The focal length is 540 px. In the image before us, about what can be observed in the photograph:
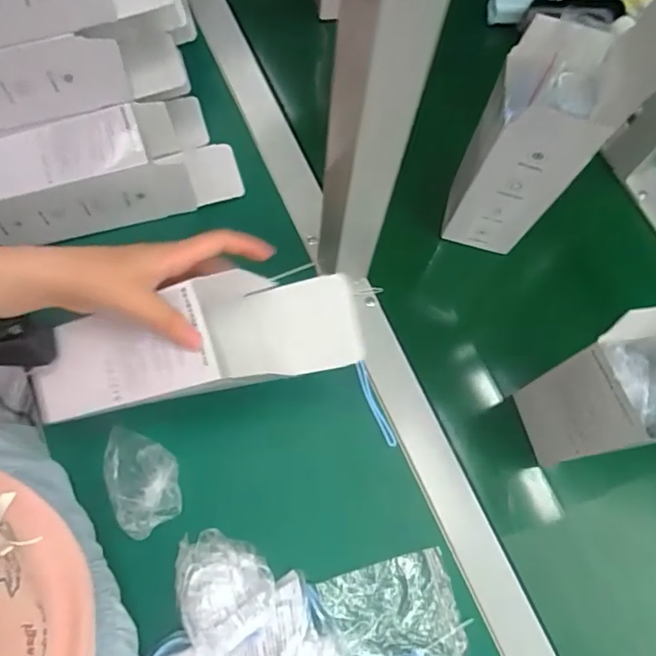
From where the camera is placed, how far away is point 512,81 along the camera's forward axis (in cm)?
45.9

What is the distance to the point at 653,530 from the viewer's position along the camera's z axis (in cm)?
48.5

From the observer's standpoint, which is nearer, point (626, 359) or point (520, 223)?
point (626, 359)

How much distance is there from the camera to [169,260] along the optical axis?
36.1cm

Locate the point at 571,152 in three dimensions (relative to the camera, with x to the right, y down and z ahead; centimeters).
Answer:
(18.5, -13.3, 42.9)

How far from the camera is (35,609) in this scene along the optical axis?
26.7cm

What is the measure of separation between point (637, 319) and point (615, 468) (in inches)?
8.33

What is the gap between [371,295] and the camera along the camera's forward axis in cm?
53.7

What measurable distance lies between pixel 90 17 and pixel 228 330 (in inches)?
10.86

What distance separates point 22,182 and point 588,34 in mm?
482

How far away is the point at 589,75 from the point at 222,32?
41.2cm

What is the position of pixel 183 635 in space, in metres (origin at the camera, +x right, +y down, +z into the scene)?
(-0.117, 0.250, 0.414)

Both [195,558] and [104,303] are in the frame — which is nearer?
[104,303]

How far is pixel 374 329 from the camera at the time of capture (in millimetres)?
543

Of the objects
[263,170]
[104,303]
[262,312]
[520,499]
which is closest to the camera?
[104,303]

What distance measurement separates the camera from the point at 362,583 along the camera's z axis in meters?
0.44

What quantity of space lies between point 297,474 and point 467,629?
200 millimetres

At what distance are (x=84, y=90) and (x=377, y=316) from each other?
1.121ft

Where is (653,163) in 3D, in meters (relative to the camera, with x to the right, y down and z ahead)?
(0.347, -0.174, 0.602)

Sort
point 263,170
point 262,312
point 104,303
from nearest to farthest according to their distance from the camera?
1. point 104,303
2. point 262,312
3. point 263,170

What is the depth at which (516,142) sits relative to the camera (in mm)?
433

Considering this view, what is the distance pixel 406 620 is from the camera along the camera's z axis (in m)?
0.43
